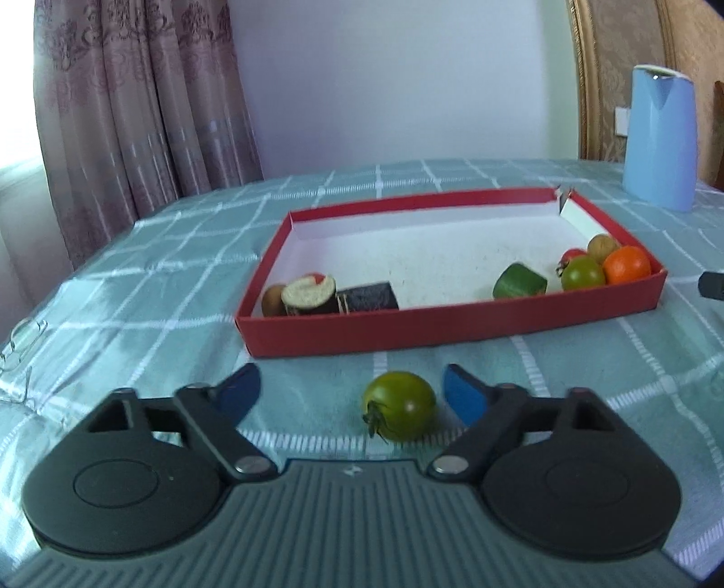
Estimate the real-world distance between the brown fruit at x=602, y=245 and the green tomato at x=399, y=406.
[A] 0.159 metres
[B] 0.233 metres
B

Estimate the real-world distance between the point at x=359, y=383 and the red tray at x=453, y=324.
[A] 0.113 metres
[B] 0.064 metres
B

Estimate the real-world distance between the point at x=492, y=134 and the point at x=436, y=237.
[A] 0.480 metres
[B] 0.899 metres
B

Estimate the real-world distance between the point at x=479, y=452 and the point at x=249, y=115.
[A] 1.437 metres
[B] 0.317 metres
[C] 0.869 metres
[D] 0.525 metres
A

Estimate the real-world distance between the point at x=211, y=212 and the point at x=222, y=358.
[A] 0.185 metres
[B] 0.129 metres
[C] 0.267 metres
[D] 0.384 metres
D

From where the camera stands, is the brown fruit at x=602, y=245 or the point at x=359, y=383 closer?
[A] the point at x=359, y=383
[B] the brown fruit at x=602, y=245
A

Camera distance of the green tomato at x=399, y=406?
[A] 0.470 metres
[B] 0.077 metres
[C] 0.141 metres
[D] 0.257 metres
C

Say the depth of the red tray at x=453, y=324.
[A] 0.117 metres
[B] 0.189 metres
B

